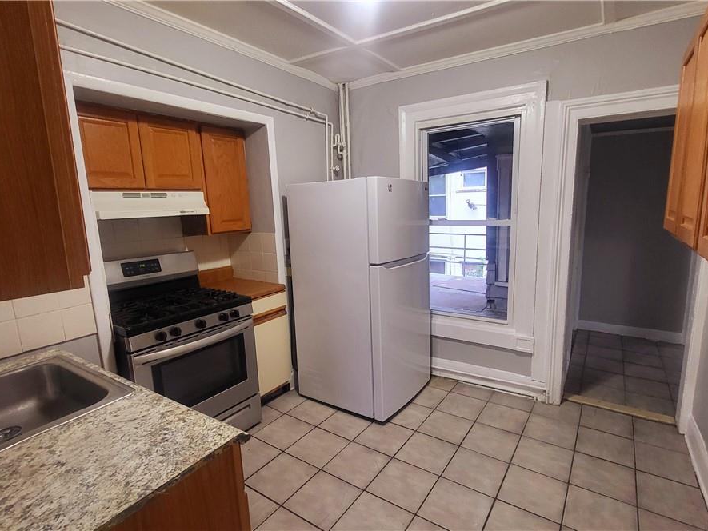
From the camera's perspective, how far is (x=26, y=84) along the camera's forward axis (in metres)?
0.68

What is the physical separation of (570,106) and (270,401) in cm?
292

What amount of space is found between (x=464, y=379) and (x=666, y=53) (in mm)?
2503

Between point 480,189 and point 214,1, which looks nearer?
point 214,1

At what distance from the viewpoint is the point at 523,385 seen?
8.55ft

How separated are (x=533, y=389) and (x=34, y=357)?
2.88 m

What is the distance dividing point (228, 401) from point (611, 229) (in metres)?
4.13

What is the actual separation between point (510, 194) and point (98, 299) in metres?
2.63

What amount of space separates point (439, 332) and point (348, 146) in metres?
1.78

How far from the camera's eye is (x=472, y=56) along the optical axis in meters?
2.44

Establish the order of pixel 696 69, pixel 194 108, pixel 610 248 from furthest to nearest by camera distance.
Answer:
1. pixel 610 248
2. pixel 194 108
3. pixel 696 69

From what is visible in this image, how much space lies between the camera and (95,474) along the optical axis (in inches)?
35.0

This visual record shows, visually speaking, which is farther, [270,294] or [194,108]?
[270,294]

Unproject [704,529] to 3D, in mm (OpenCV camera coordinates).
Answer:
(1564, 1174, 1479)

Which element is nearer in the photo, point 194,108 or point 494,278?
point 194,108

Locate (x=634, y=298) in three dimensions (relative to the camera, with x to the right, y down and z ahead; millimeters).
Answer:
(3103, 366, 3726)

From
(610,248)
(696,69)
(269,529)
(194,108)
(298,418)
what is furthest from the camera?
(610,248)

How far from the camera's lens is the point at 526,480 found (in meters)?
1.84

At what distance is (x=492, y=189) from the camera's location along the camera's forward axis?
268 centimetres

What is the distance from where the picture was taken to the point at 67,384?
146cm

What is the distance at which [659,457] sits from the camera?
193 centimetres

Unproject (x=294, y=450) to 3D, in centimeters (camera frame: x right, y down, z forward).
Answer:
(-35, 113, 221)

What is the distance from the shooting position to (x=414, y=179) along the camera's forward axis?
9.15ft
